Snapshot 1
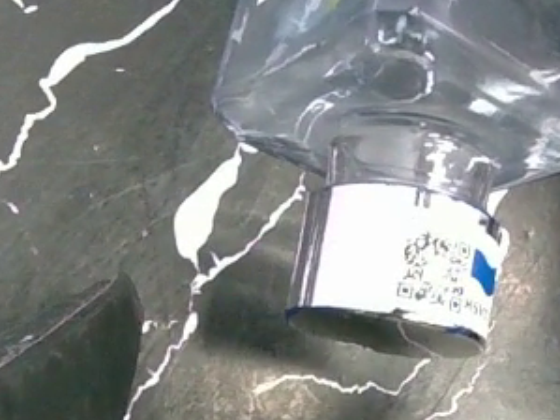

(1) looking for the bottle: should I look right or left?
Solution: Right.
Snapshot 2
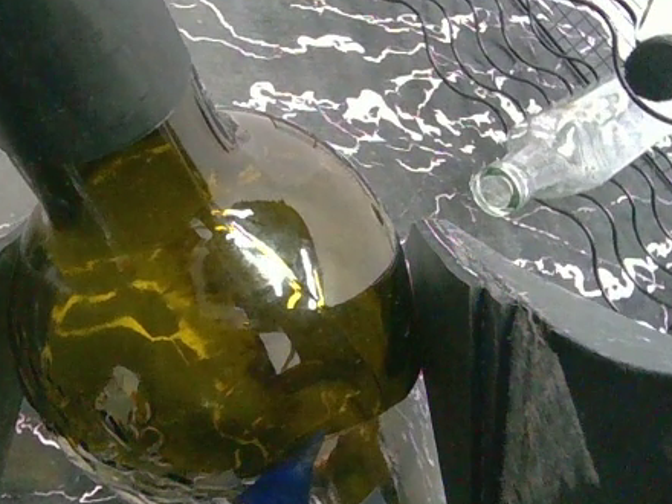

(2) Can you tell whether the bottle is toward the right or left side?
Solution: Right.
